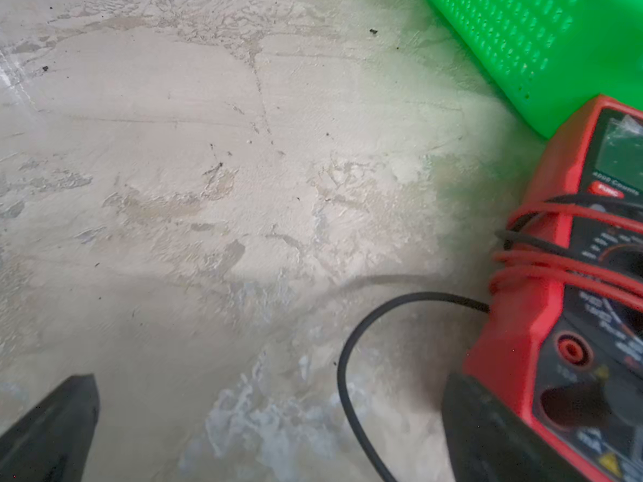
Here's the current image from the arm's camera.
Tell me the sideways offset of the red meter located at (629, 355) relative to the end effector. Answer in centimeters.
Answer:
right by 11.1
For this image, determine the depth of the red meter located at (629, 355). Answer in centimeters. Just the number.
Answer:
11.2
